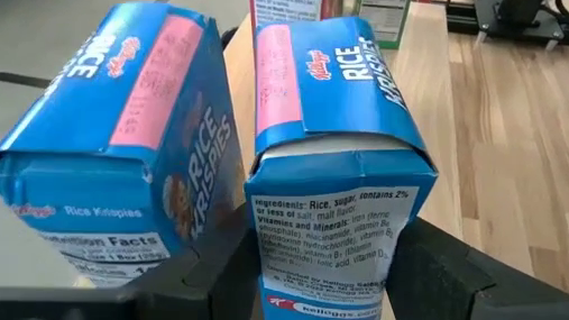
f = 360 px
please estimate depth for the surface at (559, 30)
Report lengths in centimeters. Approx. 56.3 cm.
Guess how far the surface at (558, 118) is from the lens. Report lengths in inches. Approx. 18.5 in.
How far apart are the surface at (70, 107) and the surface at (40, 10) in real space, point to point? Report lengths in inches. Approx. 116.3 in.
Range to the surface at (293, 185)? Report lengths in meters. Approx. 0.073 m.
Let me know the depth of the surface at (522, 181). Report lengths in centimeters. Approx. 40.5 cm.
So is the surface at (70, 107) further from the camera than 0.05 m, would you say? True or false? True.
